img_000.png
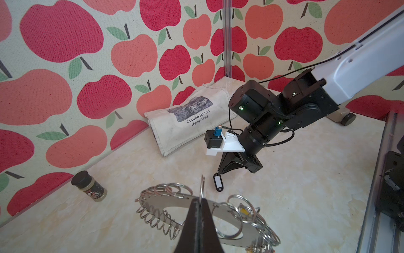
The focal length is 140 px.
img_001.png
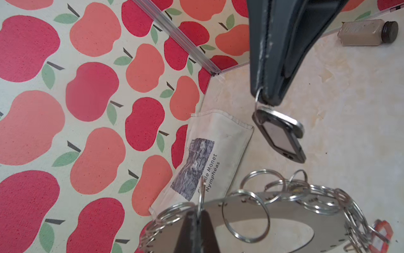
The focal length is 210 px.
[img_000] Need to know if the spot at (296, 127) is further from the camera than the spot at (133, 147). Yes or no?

No

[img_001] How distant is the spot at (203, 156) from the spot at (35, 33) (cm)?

58 cm

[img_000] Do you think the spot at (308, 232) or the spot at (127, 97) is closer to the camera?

The spot at (308, 232)

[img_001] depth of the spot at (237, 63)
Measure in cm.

94 cm

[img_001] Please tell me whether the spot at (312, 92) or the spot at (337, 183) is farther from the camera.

The spot at (312, 92)

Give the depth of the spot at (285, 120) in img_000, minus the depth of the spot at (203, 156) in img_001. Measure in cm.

-35 cm

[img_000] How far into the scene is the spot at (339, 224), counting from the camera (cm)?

32 cm

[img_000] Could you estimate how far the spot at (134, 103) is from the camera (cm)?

63 cm

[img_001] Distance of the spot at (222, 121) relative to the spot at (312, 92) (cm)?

26 cm

